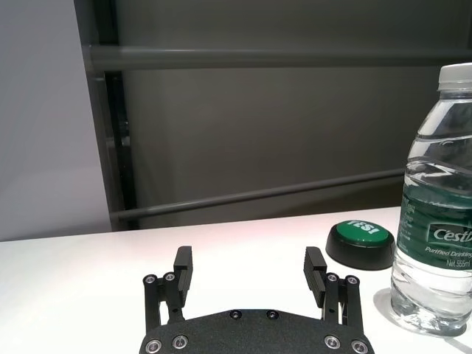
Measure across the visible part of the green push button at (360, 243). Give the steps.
True size ≈ 6.8 cm
Edges: (355, 269), (365, 220)
Apparent size = √((365 − 355)² + (269 − 220)²) = 50 px
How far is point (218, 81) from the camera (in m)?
0.87
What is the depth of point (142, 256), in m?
0.42
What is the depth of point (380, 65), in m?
0.84
